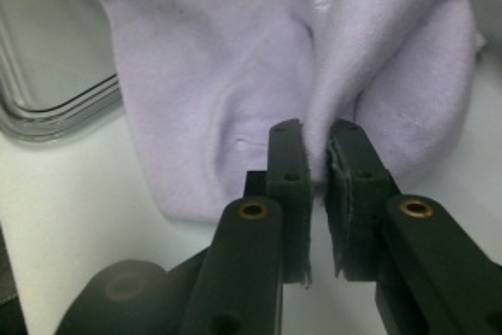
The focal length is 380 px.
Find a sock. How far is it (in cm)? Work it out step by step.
Pixel: (211, 40)
Edge pixels: (120, 85), (296, 22)
Size in the image = sqrt((296 - 120)^2 + (85 - 22)^2) = 187 px
True size ≈ 8.0 cm
Distance from the camera = focal length * true size / size in the image = 380 * 8.0 / 187 = 16.3 cm
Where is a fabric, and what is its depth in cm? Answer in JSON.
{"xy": [242, 59], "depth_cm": 16.1}
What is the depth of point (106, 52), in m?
0.171
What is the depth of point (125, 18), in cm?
17.8
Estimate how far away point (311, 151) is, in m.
0.090
